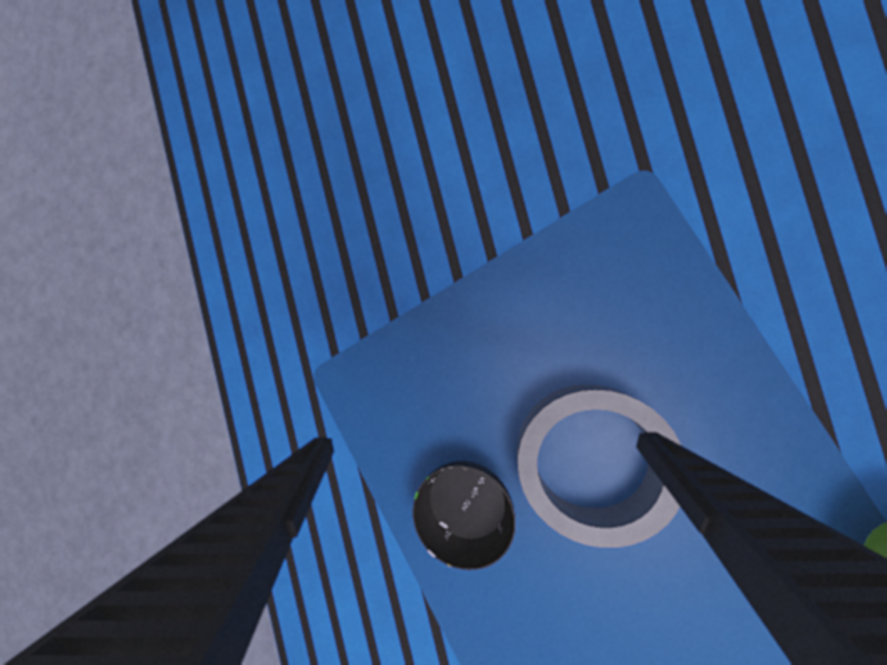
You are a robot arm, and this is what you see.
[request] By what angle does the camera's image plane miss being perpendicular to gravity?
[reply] approximately 11 degrees
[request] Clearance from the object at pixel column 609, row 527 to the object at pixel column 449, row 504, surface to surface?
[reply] approximately 1.1 centimetres
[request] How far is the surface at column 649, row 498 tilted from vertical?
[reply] approximately 1 degree
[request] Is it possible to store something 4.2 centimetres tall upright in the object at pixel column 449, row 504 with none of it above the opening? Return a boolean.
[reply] false
